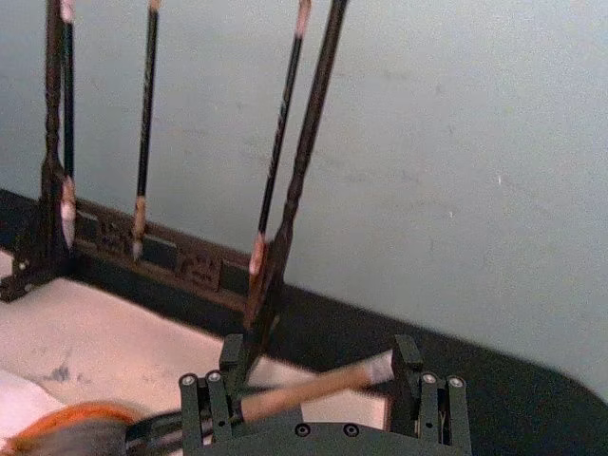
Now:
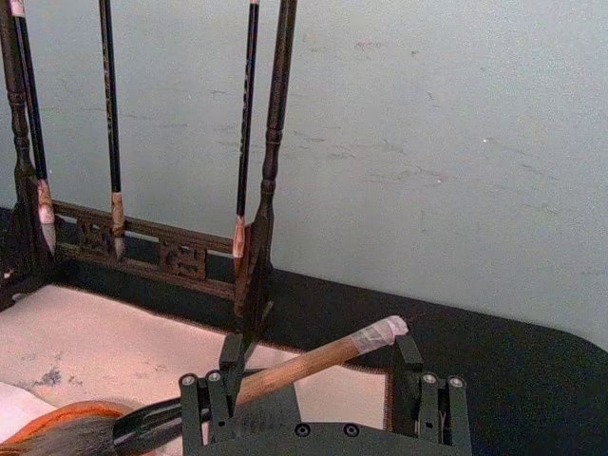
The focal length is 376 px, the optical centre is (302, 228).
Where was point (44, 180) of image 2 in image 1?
[70, 176]
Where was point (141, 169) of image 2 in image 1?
[159, 172]
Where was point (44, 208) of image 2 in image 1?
[66, 204]
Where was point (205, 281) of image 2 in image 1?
[218, 291]
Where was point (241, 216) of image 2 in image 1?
[262, 232]
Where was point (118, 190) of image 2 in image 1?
[142, 194]
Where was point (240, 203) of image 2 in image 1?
[263, 221]
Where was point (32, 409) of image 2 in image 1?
[42, 405]
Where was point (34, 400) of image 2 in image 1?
[44, 395]
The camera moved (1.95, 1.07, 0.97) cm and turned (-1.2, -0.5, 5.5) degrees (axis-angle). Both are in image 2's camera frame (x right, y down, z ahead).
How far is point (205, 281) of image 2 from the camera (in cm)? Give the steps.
Match in image 1: (218, 291)
Lens distortion: small
With the camera's turn undone = (218, 291) rotated by (1.2, 0.5, -5.5) degrees = (228, 290)
Parallax in x = 228 - 205 = 23 px
Pixels from centre = 228 - 302 = -74 px
Depth = (focal length * move right - pixels from centre * move ahead) / parallax = (376 * 1.95 - (-74) * 0.97) / 23 = (733.2 - (-71.78)) / 23 = 804.98 / 23 = 35.0 cm
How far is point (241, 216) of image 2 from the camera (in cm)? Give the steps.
Match in image 1: (262, 232)
Lens distortion: small
With the camera's turn undone = (262, 232) rotated by (1.2, 0.5, -5.5) degrees = (266, 228)
Parallax in x = 266 - 241 = 25 px
Pixels from centre = 266 - 302 = -36 px
Depth = (focal length * move right - pixels from centre * move ahead) / parallax = (376 * 1.95 - (-36) * 0.97) / 25 = (733.2 - (-34.92)) / 25 = 768.12 / 25 = 30.7 cm
